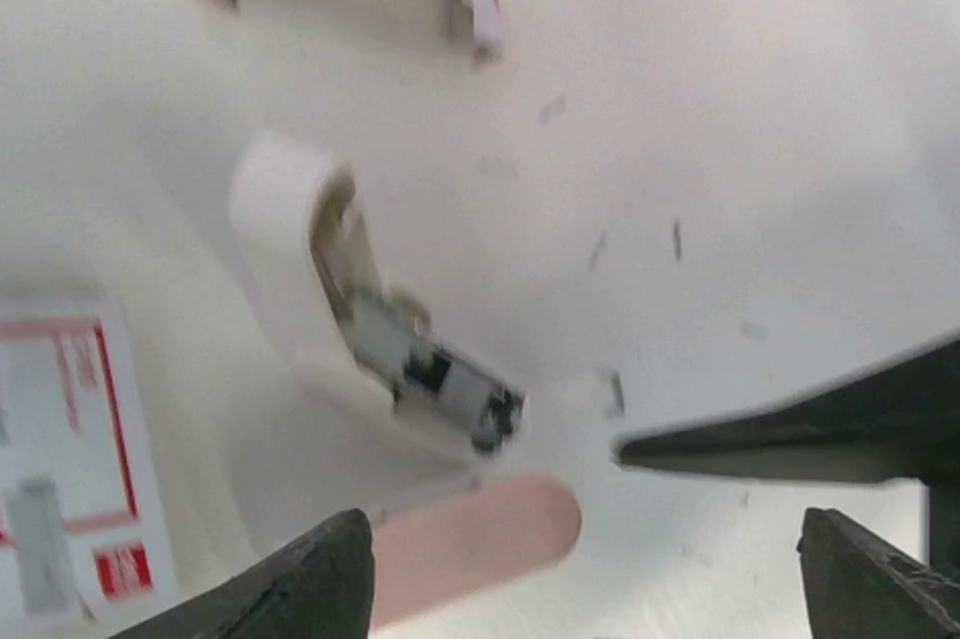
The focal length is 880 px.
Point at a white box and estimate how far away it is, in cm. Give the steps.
Location: (41, 452)
Opposite edges: (14, 303), (71, 622)
Size in pixels = √((71 − 14)² + (622 − 303)²) = 324 px
True size ≈ 6.5 cm
Distance = focal length × true size ÷ size in pixels = 880 × 6.5 ÷ 324 = 17.7 cm
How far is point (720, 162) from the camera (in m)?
0.31
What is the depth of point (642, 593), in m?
0.27
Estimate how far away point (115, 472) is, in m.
0.18
